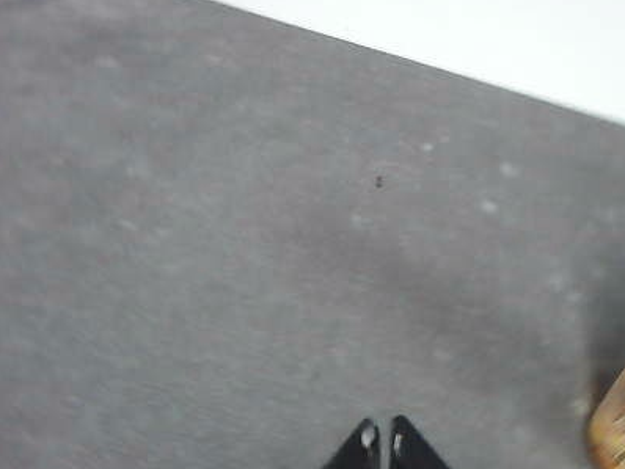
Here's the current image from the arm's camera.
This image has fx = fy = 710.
The distance between the lens and the point at column 382, row 192 is 45.2 cm.
The distance between the lens and the point at column 32, row 199 is 36.4 cm.
From where the picture was taken, the point at column 204, row 338 is about 30.7 cm away.
The range from the camera to the point at column 145, row 137 is 44.4 cm.
Of the point at column 486, row 349 and the point at column 368, row 118, the one nearer the lens is the point at column 486, row 349.
The point at column 368, row 118 lies at a distance from the point at column 32, row 199 of about 26.5 cm.
The point at column 297, row 312 is at a depth of 33.3 cm.
